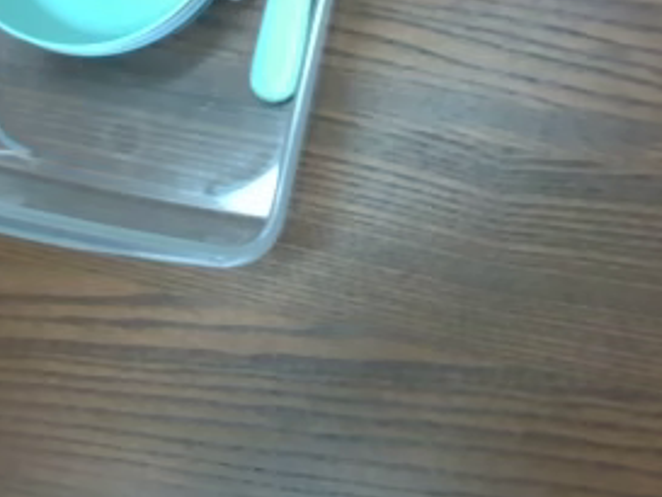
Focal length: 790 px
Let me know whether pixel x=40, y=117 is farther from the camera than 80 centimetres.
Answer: no
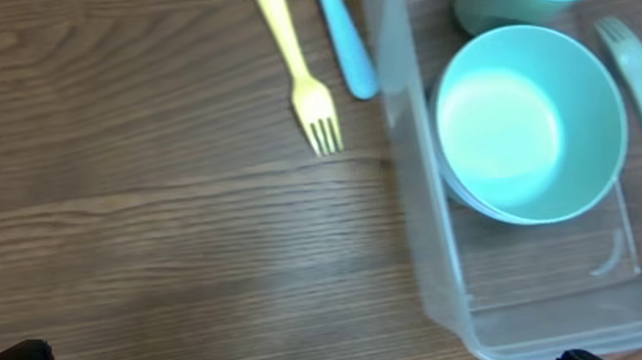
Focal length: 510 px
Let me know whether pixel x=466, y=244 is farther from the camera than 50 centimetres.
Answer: no
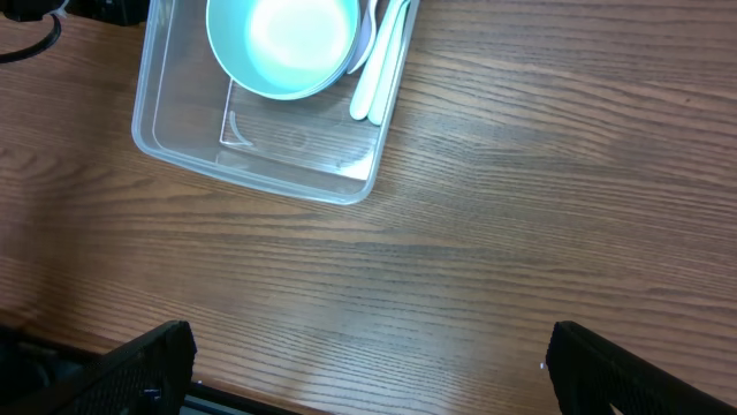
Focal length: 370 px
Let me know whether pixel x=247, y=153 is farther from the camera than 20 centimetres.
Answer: yes
